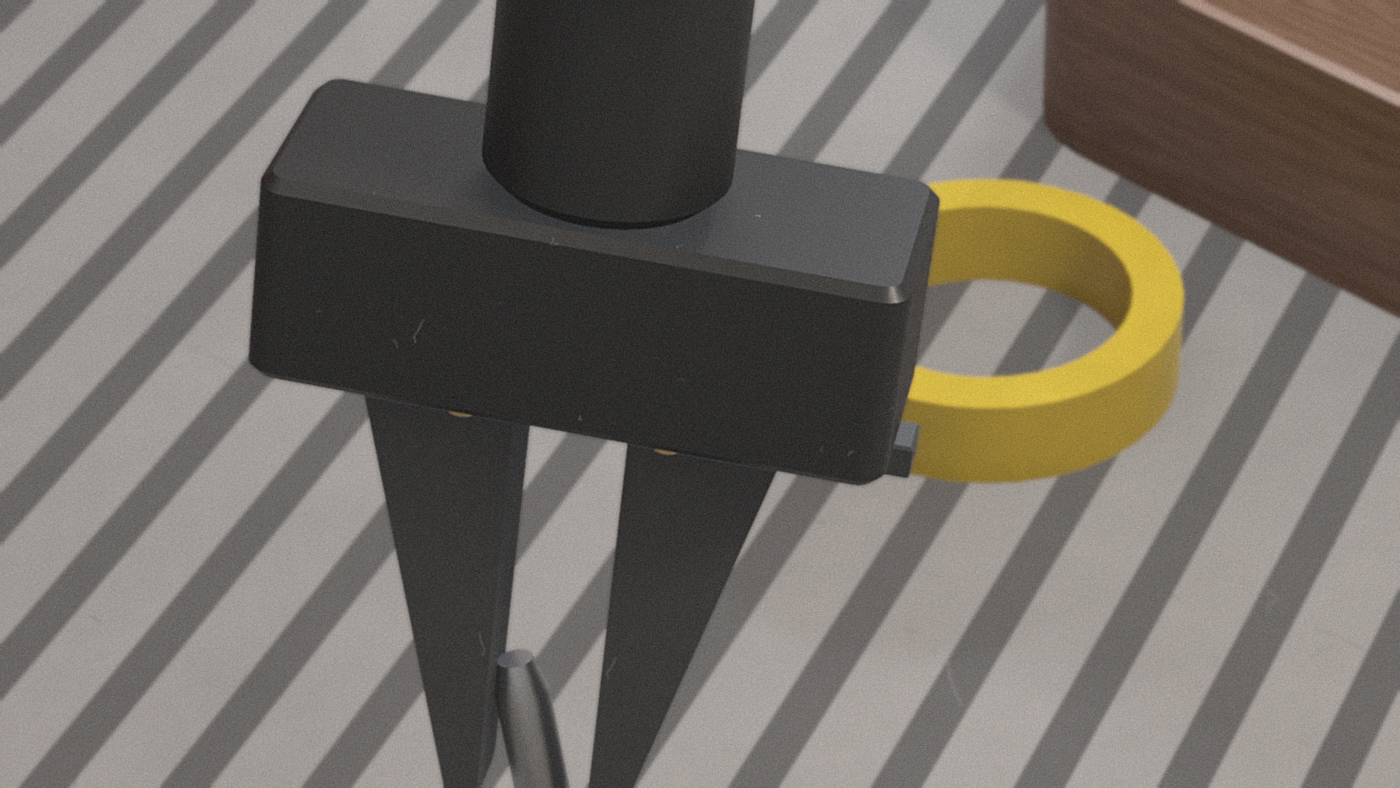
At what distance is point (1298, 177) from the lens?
1.217m

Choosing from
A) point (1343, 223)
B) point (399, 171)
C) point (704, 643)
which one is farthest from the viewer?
point (1343, 223)

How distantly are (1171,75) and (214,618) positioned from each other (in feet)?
0.999

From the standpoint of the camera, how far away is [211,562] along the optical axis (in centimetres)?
114.3

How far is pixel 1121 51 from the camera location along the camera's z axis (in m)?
1.246

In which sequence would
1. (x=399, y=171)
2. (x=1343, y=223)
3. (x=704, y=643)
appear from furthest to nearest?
1. (x=1343, y=223)
2. (x=704, y=643)
3. (x=399, y=171)

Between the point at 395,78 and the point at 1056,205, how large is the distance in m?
0.212

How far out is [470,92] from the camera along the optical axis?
4.303ft

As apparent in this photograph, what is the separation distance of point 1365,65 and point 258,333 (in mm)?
630

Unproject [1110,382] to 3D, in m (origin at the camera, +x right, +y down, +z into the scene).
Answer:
(0.103, -0.003, 1.154)

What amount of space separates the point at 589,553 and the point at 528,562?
0.015 meters

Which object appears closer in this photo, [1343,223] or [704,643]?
[704,643]

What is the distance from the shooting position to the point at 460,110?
0.755 m

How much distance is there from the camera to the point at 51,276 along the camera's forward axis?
1243mm

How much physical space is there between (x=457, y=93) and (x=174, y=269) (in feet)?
0.368

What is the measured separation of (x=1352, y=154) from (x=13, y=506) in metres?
0.358

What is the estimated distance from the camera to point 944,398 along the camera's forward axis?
1.150 meters

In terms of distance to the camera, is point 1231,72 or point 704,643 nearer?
point 704,643

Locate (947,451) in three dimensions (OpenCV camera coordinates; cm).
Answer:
(6.2, 1.4, 115.6)

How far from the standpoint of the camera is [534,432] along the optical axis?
1.182m

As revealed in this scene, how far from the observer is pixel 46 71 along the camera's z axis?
132.6 centimetres

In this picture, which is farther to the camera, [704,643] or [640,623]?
[704,643]

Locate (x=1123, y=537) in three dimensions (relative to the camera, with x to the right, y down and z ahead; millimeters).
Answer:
(106, 36, 1142)
